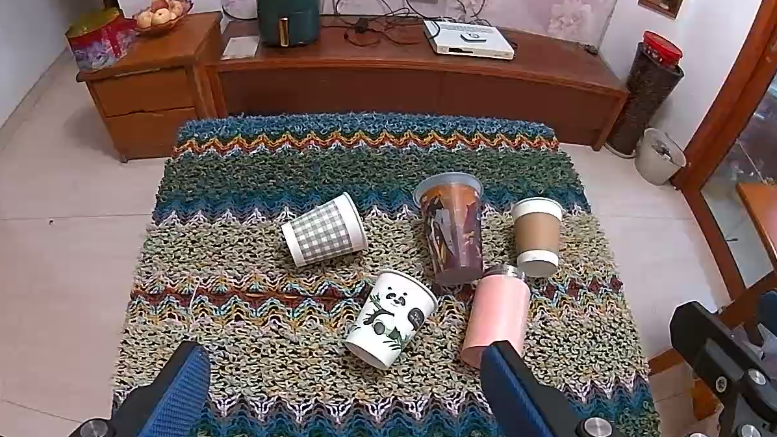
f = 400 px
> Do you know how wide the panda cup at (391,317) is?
6.0 cm
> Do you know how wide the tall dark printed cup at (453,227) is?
6.8 cm
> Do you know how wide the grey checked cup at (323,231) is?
6.0 cm
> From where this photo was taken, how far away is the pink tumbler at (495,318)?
37.8 cm
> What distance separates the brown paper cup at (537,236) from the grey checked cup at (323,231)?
25.8 cm
